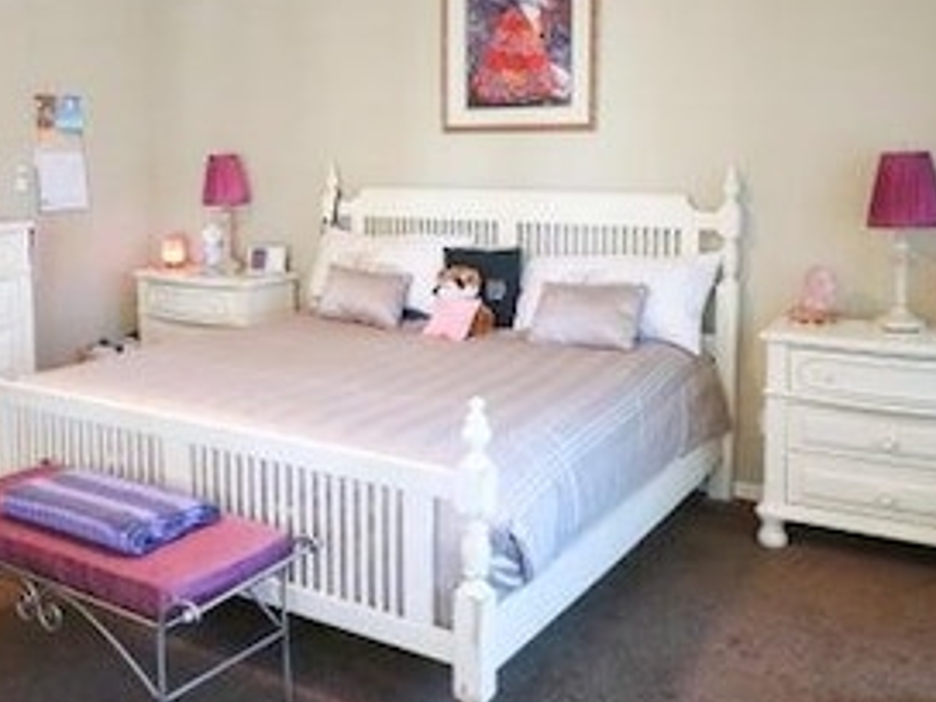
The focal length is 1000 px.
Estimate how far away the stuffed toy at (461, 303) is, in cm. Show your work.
Opposite edges: (456, 265), (456, 341)
True size: about 31.5 cm
Size in the image = 341 - 265 = 76 px
Distance from the camera = focal length * true size / size in the image = 1000 * 31.5 / 76 = 414.5 cm
